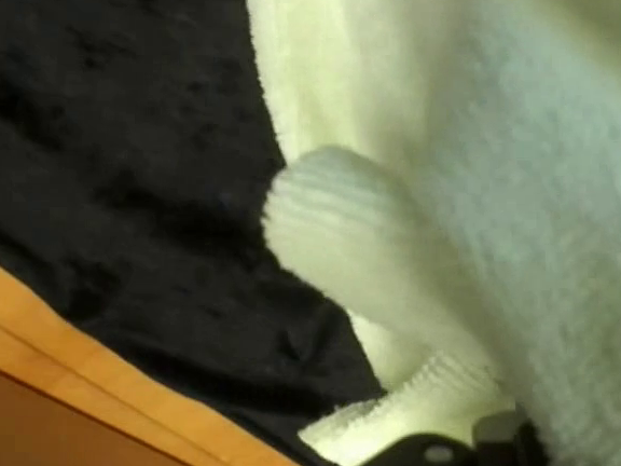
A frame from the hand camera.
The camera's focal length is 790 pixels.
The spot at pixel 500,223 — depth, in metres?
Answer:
0.103 metres
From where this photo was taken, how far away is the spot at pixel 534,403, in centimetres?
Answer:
10.4 centimetres
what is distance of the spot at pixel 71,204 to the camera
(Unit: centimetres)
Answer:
34.3 centimetres
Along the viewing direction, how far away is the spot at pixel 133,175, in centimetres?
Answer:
32.9 centimetres
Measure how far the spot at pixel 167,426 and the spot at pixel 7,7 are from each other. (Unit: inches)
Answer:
9.0 inches
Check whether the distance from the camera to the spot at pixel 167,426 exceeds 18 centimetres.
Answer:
yes
